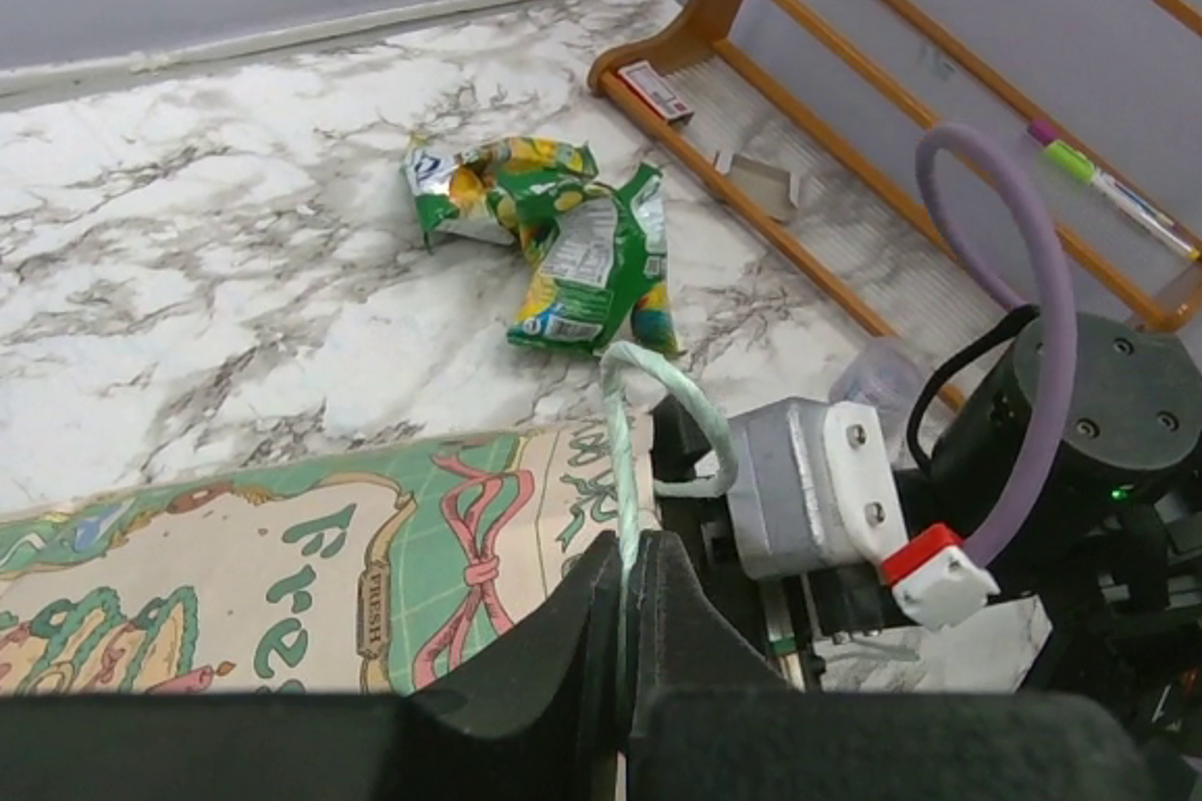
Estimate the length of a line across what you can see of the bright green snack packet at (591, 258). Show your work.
True span: about 10.3 cm
Opposite edges: (581, 350), (600, 186)
Apparent span = sqrt((600 - 581)^2 + (350 - 186)^2) = 165 px
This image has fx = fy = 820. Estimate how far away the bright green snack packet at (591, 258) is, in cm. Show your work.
Distance from the camera = focal length * true span / apparent span = 820 * 10.3 / 165 = 51.2 cm
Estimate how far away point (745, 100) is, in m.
0.794
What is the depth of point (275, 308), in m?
0.496
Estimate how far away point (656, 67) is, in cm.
74.7
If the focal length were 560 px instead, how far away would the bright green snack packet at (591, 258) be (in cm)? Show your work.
Distance from the camera = focal length * true span / apparent span = 560 * 10.3 / 165 = 35.0 cm
